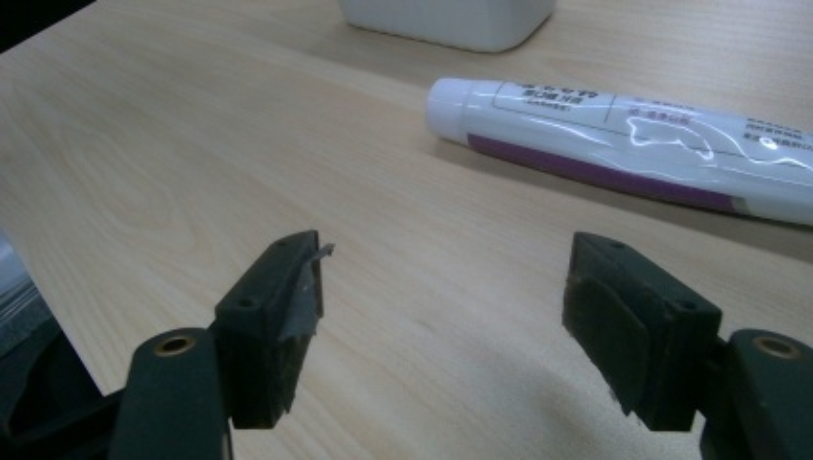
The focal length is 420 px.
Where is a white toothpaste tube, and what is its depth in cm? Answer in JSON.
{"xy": [673, 152], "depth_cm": 14.5}
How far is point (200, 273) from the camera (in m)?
0.191
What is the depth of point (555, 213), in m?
0.169
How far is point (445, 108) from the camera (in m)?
0.185
